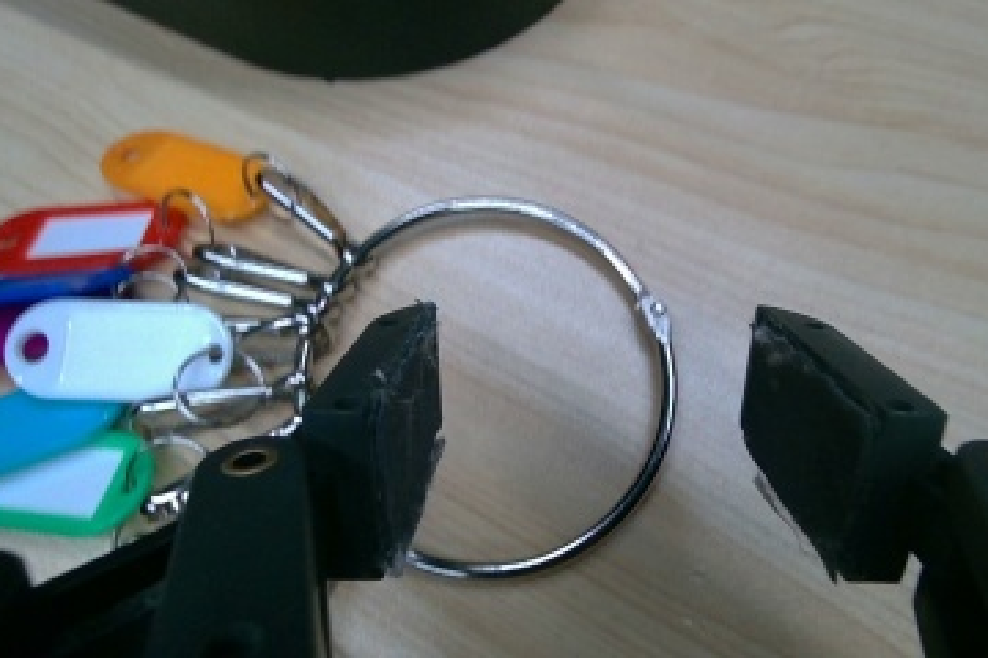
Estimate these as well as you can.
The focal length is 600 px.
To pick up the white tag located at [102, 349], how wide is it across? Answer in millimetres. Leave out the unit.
22
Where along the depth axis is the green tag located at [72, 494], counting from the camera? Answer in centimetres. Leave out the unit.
12
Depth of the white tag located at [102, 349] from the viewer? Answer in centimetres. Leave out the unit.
13
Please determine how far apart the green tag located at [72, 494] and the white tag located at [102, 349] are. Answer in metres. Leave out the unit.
0.03
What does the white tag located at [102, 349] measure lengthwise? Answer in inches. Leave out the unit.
2
